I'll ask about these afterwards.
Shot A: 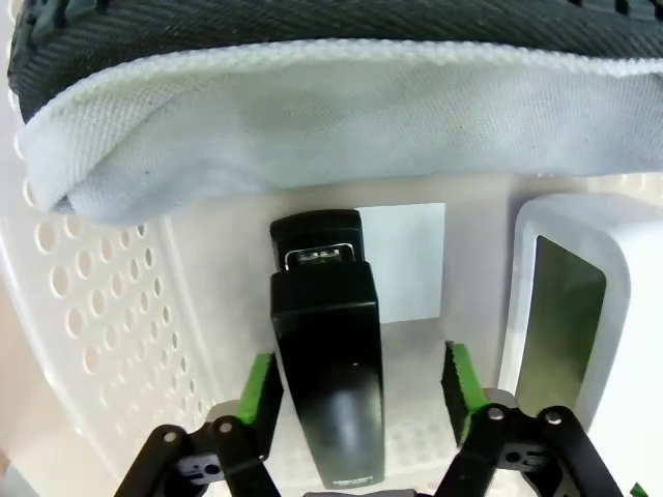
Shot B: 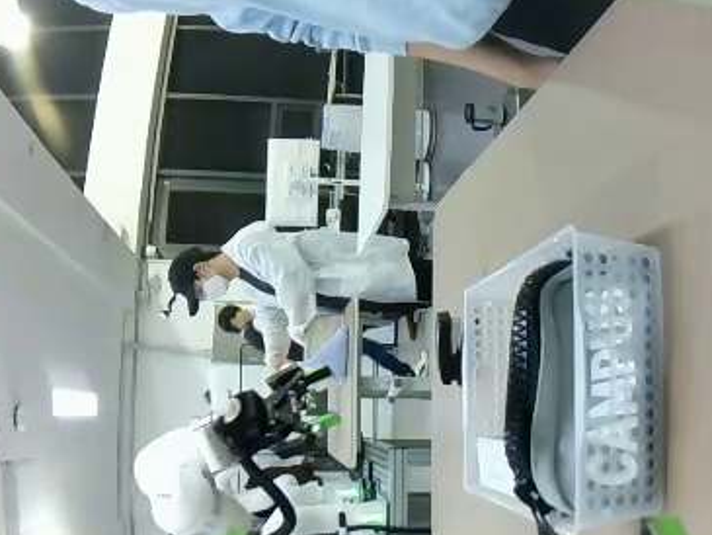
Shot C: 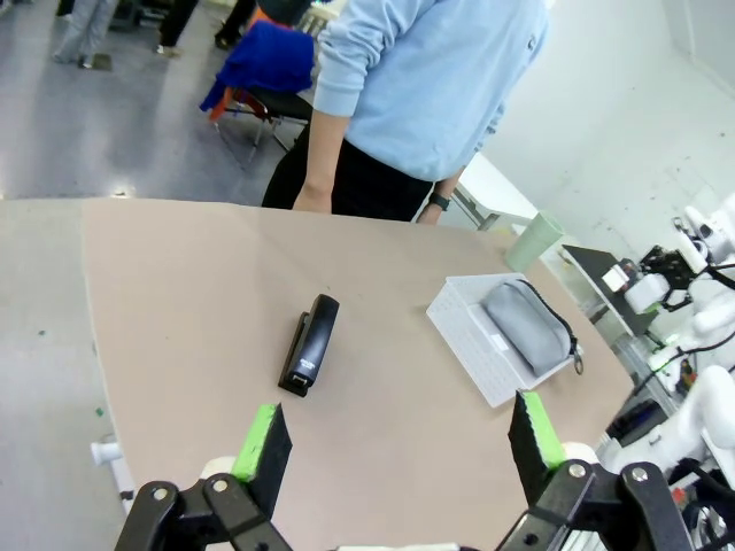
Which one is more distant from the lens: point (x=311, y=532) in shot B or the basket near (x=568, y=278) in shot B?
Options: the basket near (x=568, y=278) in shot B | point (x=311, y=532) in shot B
point (x=311, y=532) in shot B
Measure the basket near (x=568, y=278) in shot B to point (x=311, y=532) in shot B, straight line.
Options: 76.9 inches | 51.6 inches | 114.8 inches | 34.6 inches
76.9 inches
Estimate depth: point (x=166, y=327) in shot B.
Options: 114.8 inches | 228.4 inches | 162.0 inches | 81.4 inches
228.4 inches
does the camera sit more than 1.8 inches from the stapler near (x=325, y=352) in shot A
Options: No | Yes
Yes
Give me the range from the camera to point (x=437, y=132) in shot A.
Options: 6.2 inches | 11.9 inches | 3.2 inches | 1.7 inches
3.2 inches
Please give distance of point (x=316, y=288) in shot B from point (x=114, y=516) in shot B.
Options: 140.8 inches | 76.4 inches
140.8 inches
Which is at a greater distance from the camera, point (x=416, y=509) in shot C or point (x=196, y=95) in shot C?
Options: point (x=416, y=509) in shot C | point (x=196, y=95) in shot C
point (x=196, y=95) in shot C
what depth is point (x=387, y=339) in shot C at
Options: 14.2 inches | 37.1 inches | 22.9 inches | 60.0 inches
22.9 inches
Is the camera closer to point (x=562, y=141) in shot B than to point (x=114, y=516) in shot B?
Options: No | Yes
Yes
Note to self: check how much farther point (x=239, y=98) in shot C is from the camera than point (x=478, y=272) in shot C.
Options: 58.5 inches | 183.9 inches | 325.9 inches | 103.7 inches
58.5 inches
